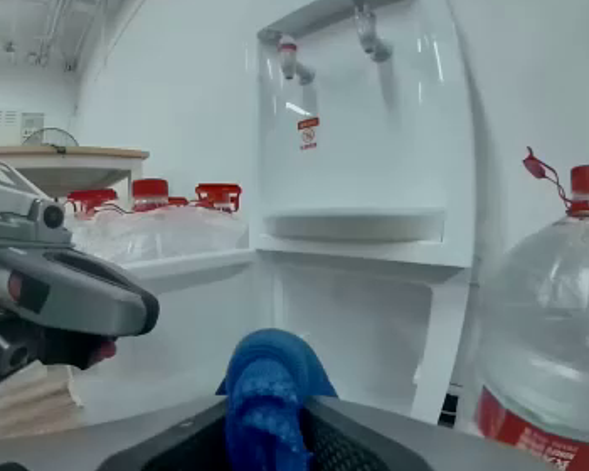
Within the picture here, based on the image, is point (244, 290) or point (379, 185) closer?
point (379, 185)

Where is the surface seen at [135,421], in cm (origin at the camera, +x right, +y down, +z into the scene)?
(-5.2, 5.9, 6.0)

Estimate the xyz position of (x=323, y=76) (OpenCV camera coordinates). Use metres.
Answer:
(0.043, -0.223, 0.336)

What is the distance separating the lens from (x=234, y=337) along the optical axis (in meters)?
0.401

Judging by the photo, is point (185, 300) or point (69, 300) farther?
point (185, 300)

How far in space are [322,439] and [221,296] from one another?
12.99 inches

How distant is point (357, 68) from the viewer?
30.6 cm

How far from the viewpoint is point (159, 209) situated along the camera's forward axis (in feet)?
1.244

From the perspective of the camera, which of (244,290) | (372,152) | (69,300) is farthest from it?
(244,290)

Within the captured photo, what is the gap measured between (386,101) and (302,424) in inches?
12.91

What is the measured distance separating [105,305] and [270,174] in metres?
0.310

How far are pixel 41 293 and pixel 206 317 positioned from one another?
28.8 centimetres

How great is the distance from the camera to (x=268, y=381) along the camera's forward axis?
8.5 cm

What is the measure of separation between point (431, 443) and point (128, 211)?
0.452 m

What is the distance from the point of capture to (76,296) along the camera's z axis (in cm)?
9.7

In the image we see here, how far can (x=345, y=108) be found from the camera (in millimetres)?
320

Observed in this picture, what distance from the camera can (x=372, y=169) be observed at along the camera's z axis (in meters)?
0.300

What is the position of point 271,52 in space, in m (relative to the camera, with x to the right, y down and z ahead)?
(-0.032, -0.295, 0.373)

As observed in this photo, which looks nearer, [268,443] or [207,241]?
[268,443]

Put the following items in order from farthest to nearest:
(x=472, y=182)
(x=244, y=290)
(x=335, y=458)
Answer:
(x=244, y=290)
(x=472, y=182)
(x=335, y=458)

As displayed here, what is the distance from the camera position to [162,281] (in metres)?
0.297

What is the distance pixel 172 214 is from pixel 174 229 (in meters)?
0.031

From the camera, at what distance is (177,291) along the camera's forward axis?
0.318m
